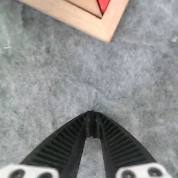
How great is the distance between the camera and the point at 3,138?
12.2 centimetres

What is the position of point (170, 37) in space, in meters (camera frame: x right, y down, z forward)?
(0.054, -0.034, 0.107)

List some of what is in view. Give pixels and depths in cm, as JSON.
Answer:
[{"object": "grey carpet", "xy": [160, 74], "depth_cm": 11.3}]

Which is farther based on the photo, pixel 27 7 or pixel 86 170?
pixel 86 170

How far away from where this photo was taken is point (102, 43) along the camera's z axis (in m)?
0.109

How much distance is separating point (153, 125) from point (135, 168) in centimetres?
5.8

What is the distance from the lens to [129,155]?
0.274 ft

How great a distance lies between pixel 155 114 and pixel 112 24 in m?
0.071

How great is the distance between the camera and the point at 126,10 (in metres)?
0.104

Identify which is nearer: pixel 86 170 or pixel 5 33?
pixel 5 33

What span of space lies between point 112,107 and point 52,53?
5.4cm

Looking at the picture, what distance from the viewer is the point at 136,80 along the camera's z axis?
114 millimetres

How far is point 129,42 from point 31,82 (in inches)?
2.73

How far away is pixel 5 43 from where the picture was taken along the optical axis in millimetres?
108

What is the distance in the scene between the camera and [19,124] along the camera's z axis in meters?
0.120

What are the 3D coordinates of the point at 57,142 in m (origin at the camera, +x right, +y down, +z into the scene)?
(-0.017, 0.029, 0.093)

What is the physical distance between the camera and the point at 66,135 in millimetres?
98
